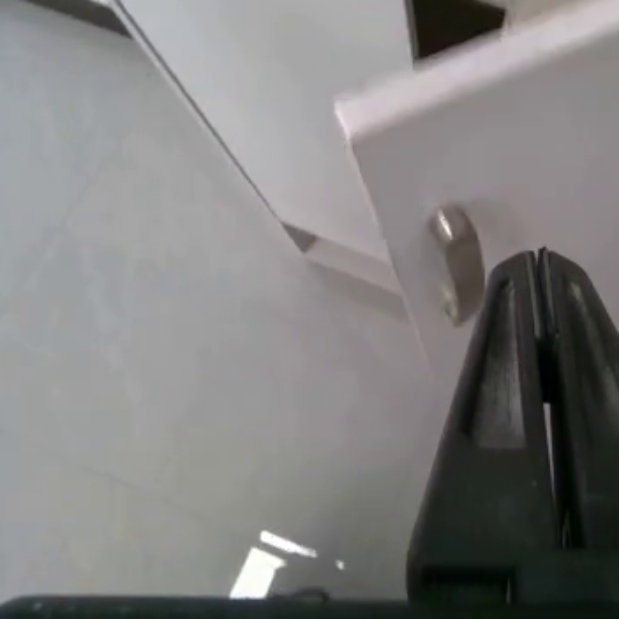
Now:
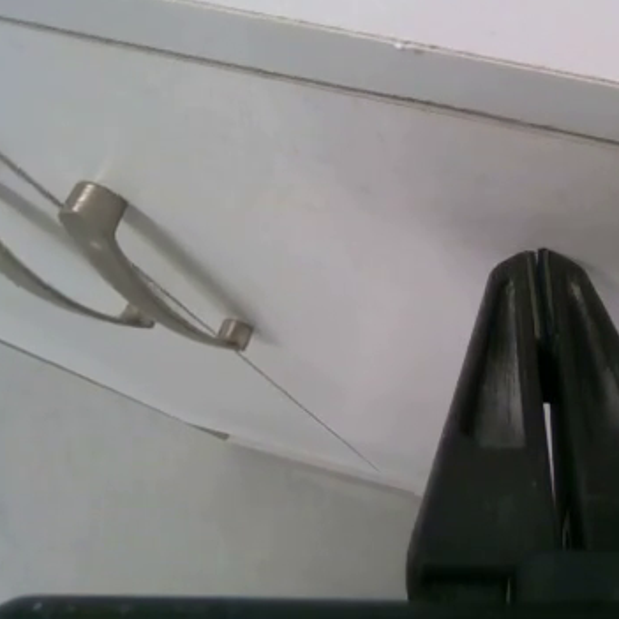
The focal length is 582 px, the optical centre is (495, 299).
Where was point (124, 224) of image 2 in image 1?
out of view
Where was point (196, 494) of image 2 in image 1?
[276, 292]
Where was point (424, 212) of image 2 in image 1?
out of view
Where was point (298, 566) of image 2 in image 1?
[358, 361]
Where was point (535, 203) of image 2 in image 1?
out of view
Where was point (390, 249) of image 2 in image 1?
out of view
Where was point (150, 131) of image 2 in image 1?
out of view
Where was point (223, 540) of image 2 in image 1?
[296, 331]
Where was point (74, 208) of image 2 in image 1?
out of view
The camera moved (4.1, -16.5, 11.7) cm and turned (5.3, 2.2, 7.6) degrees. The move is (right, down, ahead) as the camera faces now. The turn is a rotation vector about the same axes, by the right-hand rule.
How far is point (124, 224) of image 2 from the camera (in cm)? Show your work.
Same point in image 1: out of view, so can't triangulate
Depth by eye ≈ 17.9 cm
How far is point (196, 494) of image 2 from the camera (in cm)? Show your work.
Same point in image 1: (276, 292)
Lens distortion: small
Without the rotation = (276, 292) rotated by (-5.3, -2.2, -7.6) degrees = (253, 377)
Shift in y = 377 − 494 = -117 px
Pixels from centre = 377 − 299 = 78 px
Depth = (focal length × move down − pixels from centre × move ahead) ÷ shift = (582 × (-16.5) − 78 × 11.7) ÷ (-117) = (-9603 − 912.6) ÷ (-117) = -10515.6 ÷ (-117) = 89.9 cm
